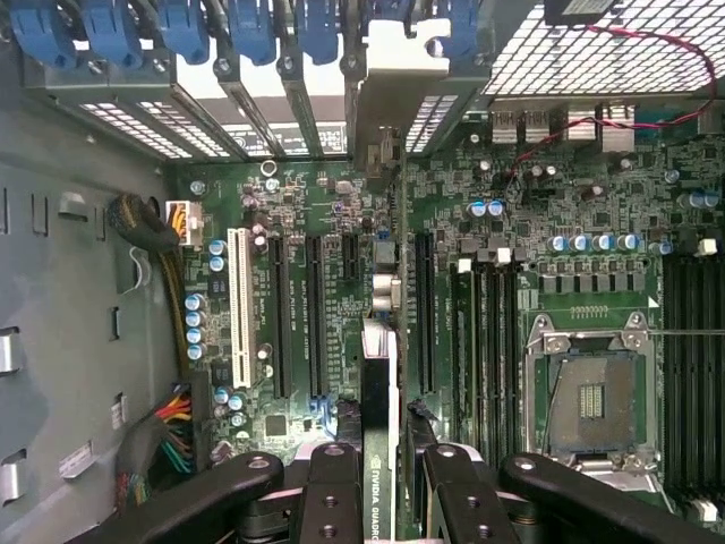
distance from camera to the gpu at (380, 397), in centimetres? It's roughly 13.4cm from the lens.
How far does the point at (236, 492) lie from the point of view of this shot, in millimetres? 88mm, roughly.
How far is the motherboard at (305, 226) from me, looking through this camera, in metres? Looks like 0.252m.
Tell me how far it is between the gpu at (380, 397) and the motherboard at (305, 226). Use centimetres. 14.0cm or so.
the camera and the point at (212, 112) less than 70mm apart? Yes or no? No.
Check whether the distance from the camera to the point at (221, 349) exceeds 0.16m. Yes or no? Yes.
